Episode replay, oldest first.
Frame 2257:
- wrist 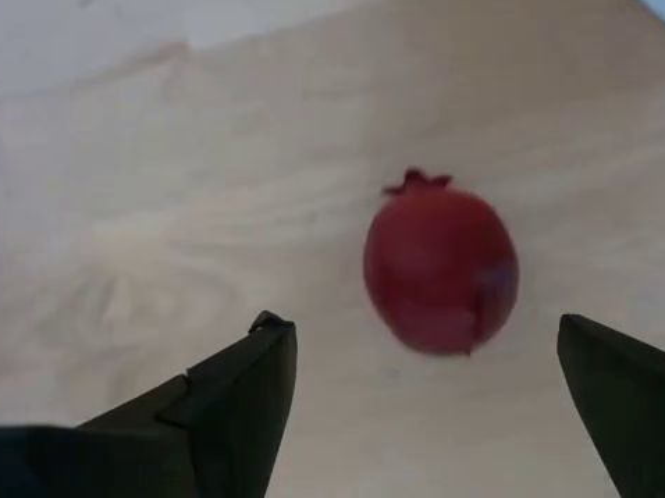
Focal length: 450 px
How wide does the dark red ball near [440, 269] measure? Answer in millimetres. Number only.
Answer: 46
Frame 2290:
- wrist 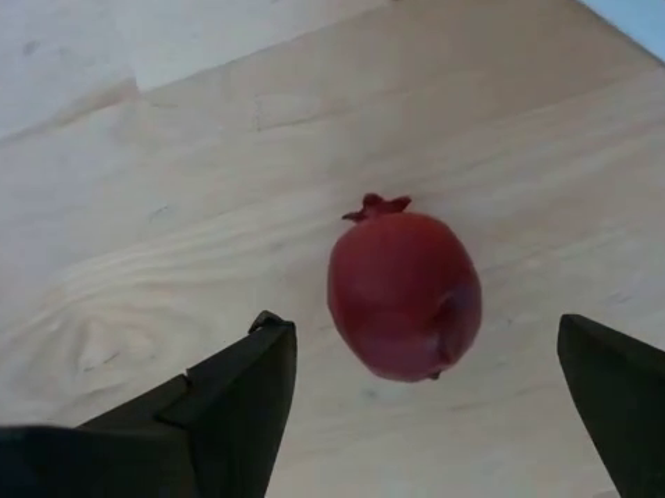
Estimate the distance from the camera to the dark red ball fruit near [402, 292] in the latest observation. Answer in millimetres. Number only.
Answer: 120
